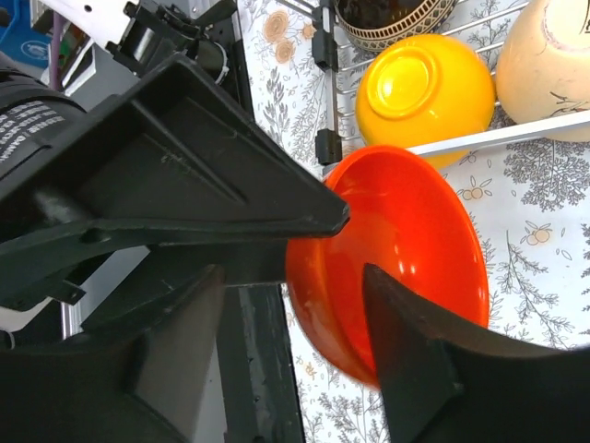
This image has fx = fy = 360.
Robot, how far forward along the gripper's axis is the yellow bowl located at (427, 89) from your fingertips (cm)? 15.1
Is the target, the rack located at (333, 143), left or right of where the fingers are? right
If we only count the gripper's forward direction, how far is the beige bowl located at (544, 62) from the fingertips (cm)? 12.7
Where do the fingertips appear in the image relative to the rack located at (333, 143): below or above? below
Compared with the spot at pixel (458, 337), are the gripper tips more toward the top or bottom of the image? top
